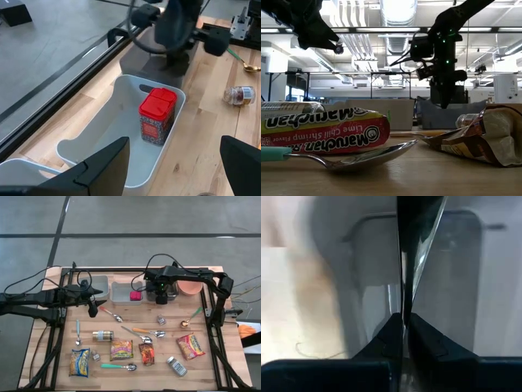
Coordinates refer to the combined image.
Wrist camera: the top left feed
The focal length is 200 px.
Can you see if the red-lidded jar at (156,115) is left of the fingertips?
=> yes
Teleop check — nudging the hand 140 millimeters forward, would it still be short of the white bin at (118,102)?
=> yes
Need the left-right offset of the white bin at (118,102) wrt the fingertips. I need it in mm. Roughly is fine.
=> From here, 93 millimeters left.
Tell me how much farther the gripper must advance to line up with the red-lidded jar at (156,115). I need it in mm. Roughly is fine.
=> Estimated 185 millimeters.
